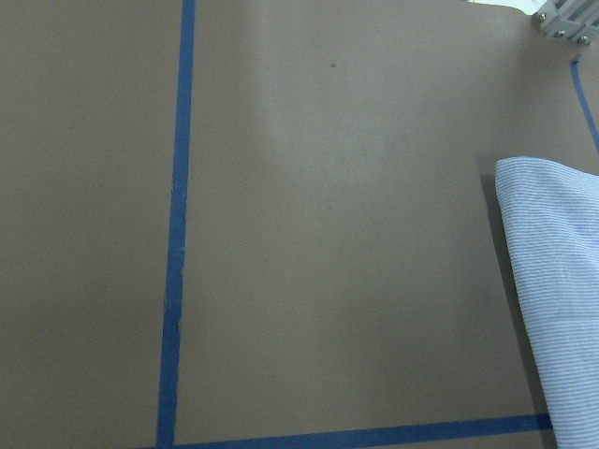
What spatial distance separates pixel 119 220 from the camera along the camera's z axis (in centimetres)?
27.1

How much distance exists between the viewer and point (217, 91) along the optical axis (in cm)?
32.7

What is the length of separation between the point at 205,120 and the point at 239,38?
0.280 ft

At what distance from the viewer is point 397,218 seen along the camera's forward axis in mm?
329

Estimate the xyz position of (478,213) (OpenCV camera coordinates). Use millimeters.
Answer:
(145, -11, 353)

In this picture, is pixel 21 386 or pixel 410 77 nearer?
pixel 21 386

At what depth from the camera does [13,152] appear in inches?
10.58

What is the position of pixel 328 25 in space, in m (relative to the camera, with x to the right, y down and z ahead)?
(0.025, -0.178, 0.384)

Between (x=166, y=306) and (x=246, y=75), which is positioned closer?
(x=166, y=306)

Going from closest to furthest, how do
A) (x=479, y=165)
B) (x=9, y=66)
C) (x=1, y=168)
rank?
(x=1, y=168), (x=9, y=66), (x=479, y=165)

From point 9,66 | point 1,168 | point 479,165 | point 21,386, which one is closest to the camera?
point 21,386

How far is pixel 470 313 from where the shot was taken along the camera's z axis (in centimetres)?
31.6

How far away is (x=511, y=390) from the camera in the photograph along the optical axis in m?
0.30

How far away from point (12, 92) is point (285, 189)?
7.48 inches

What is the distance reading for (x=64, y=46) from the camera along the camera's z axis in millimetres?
306

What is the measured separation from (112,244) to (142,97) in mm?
111

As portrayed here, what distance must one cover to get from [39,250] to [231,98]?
6.56 inches

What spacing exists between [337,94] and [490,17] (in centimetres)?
22.5

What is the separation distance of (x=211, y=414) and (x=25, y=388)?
98 millimetres

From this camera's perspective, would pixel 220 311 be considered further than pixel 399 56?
No

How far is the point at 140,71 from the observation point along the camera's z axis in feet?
1.03

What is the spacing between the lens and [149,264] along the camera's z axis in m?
0.27

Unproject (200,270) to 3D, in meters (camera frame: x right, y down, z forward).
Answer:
(-0.062, 0.027, 0.273)
